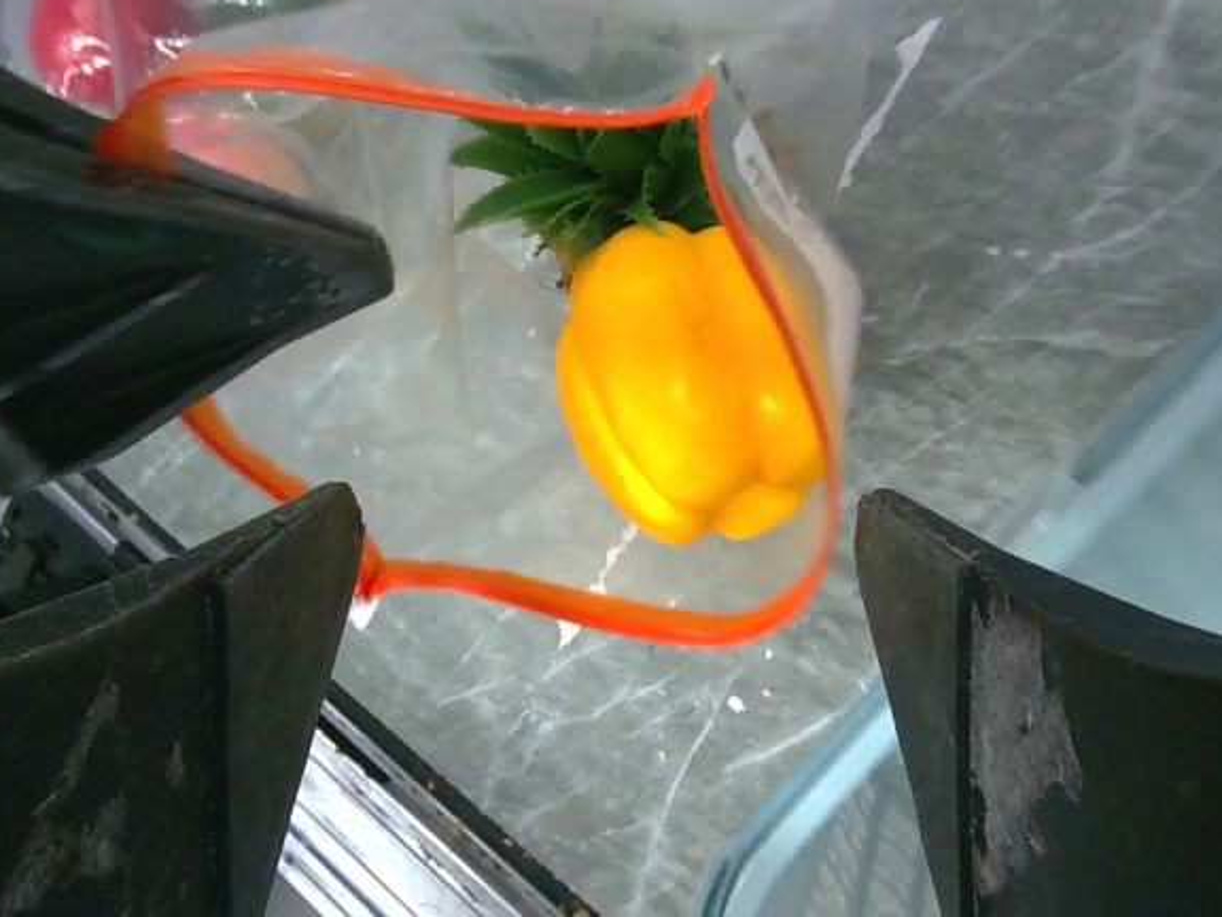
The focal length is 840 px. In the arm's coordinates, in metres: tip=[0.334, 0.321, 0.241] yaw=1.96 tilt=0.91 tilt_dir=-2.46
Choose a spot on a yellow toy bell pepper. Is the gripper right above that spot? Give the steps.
Yellow toy bell pepper: at (688, 408)
Spot straight below the gripper: (715, 464)
Gap right in the picture ≈ -0.006 m
Gap up in the picture ≈ 0.014 m
Picture right, in the arm's axes = (cos(yaw), sin(yaw)) = (cos(1.96), sin(1.96)) = (-0.379, 0.925)
Picture up, in the arm's axes = (-sin(yaw), cos(yaw)) = (-0.925, -0.379)
Move = gap right * picture right + gap up * picture up = -0.006 * (-0.379, 0.925) + 0.014 * (-0.925, -0.379) = (-0.011, -0.011) m
Target = tip + move = (0.334, 0.321) + (-0.011, -0.011) = (0.323, 0.310) m
Length of the move = sqrt((-0.011)^2 + (-0.011)^2) = 0.016 m
Lined up (within 0.02 m)? 0.016 < 0.02, so yes
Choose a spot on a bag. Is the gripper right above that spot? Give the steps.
Bag: at (527, 427)
Spot straight below the gripper: (715, 464)
Gap right in the picture ≈ -0.140 m
Gap up in the picture ≈ -0.002 m
Picture right, in the arm's axes = (cos(yaw), sin(yaw)) = (cos(1.96), sin(1.96)) = (-0.379, 0.925)
Picture up, in the arm's axes = (-sin(yaw), cos(yaw)) = (-0.925, -0.379)
Move = gap right * picture right + gap up * picture up = -0.140 * (-0.379, 0.925) + (-0.002) * (-0.925, -0.379) = (0.055, -0.129) m
Target = tip + move = (0.334, 0.321) + (0.055, -0.129) = (0.389, 0.192) m
Length of the move = sqrt(0.055^2 + (-0.129)^2) = 0.140 m
Lined up (within 0.02 m)? 0.140 >= 0.02, so no
